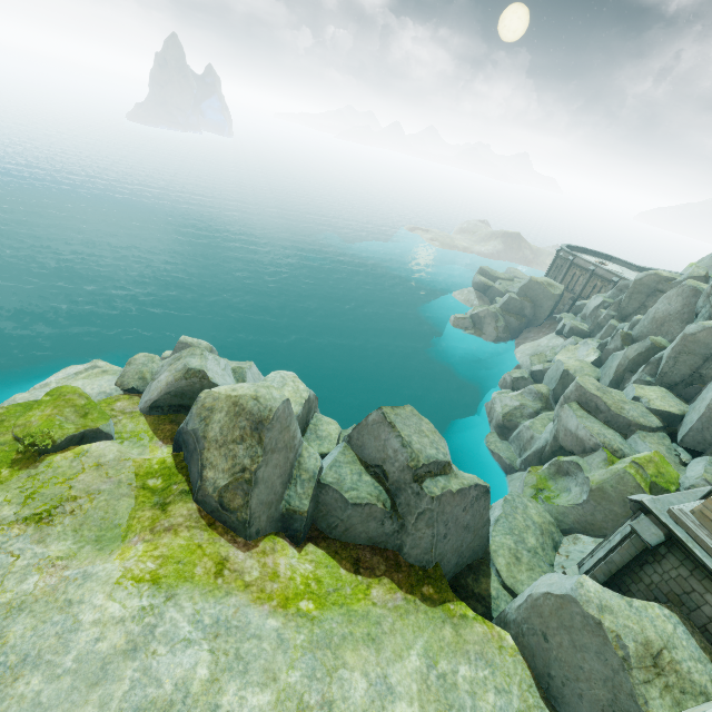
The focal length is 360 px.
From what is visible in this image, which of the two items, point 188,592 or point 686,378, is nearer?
point 188,592

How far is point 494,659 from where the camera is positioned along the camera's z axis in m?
12.8

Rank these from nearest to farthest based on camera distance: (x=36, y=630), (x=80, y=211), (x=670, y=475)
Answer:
(x=36, y=630), (x=670, y=475), (x=80, y=211)

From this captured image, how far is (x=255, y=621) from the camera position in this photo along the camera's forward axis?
10.5 meters

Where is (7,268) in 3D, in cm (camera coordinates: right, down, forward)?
(-4816, -1206, 4916)

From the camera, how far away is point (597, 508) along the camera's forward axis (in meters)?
18.6

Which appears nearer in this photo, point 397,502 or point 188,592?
point 188,592

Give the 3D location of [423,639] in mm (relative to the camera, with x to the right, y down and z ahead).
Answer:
(2375, 9991, 12562)

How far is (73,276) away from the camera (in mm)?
55094

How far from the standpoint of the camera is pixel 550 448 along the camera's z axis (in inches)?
957

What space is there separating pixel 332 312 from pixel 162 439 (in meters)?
49.9

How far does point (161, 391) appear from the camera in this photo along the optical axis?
670 inches

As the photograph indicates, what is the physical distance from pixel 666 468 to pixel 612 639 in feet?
37.1

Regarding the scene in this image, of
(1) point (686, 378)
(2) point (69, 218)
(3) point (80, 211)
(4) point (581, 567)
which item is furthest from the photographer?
(3) point (80, 211)

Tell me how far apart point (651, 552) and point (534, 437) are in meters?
13.4

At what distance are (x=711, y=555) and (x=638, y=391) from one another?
1432 centimetres

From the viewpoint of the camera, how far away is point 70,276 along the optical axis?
54531 mm

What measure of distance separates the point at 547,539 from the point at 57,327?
1971 inches

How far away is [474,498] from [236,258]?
67990 millimetres

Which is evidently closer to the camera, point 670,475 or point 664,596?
point 664,596

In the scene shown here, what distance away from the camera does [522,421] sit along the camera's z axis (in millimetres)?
29438

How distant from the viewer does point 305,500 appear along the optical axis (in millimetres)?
14578

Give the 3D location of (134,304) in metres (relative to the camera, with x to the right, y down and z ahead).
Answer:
(-28.23, -6.58, 45.28)
